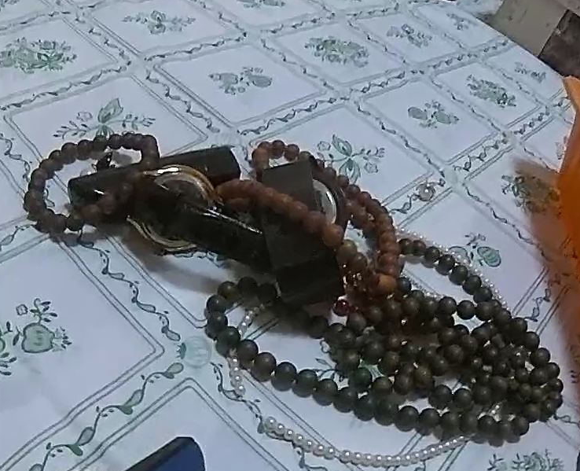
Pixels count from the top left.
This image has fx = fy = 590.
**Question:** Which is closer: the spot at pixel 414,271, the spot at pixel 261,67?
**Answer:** spot at pixel 414,271

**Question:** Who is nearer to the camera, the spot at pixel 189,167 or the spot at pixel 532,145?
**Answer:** spot at pixel 189,167

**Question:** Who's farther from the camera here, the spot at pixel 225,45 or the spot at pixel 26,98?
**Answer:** spot at pixel 225,45

